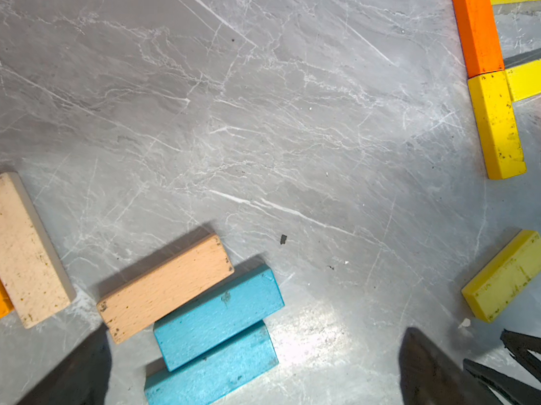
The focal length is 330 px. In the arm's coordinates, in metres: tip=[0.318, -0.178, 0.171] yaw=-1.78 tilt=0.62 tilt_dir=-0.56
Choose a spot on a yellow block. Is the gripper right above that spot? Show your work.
Yellow block: at (498, 283)
Where the gripper would land: (210, 260)
Gap right in the picture ≈ 0.251 m
Gap up in the picture ≈ -0.028 m
Picture right, in the arm's axes = (cos(yaw), sin(yaw)) = (cos(-1.78), sin(-1.78)) = (-0.208, -0.978)
Picture up, in the arm's axes = (-sin(yaw), cos(yaw)) = (0.978, -0.208)
Move = gap right × picture right + gap up × picture up = 0.251 × (-0.208, -0.978) + (-0.028) × (0.978, -0.208) = (-0.080, -0.240) m
New position = tip + move = (0.318, -0.178) + (-0.080, -0.240) = (0.238, -0.418) m
Distance to move = √((-0.080)² + (-0.240)²) = 0.253 m
Lined up (within 0.02 m)? 0.253 ≥ 0.02, so no
